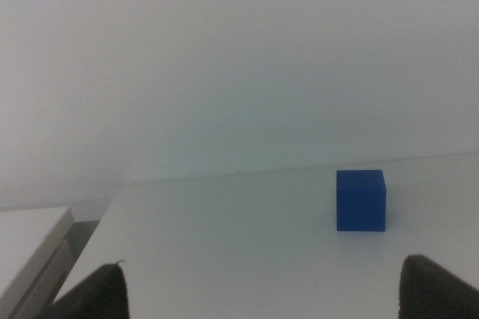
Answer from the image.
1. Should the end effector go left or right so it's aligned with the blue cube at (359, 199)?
right
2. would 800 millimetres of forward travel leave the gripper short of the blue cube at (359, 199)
No
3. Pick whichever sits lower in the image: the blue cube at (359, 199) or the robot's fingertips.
The robot's fingertips
